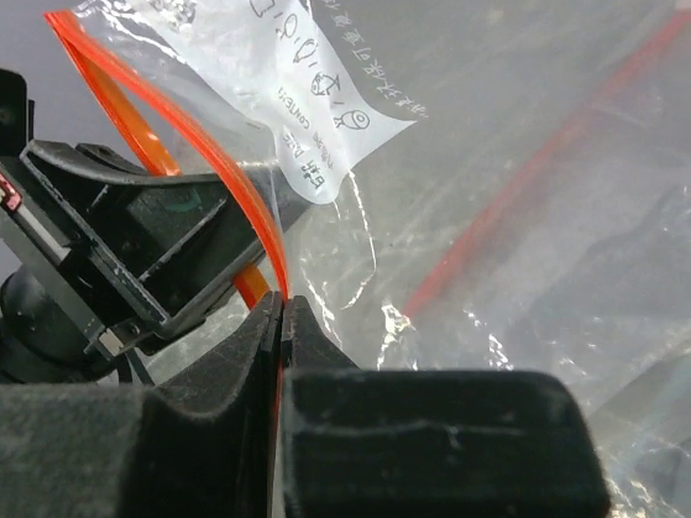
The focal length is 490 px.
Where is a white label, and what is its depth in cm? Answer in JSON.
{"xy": [228, 14], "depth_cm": 20.3}
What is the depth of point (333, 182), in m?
0.186
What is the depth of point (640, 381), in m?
0.238
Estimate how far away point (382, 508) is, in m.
0.029
